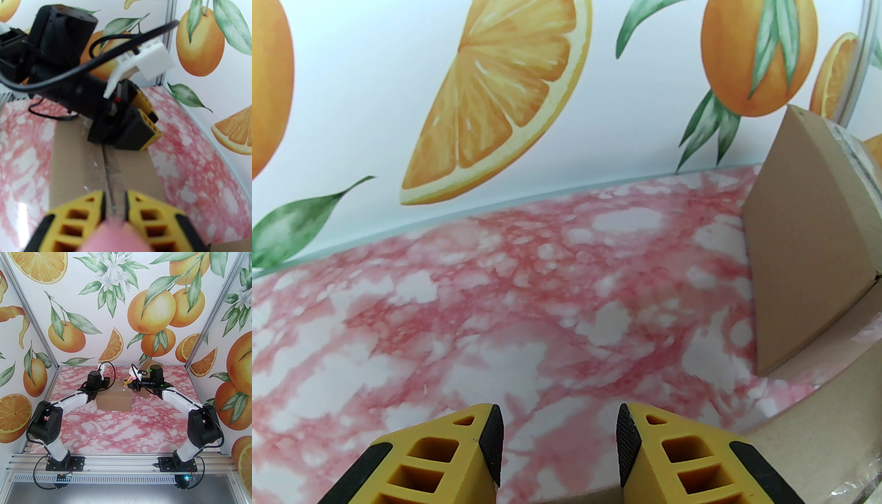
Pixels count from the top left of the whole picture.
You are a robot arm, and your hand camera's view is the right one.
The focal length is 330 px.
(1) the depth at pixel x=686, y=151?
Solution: 17.1 in
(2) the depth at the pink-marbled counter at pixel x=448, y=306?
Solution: 11.9 in
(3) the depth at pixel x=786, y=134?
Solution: 10.3 in
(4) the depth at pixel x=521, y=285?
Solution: 12.5 in
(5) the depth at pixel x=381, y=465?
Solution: 2.0 in
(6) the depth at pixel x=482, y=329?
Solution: 11.3 in
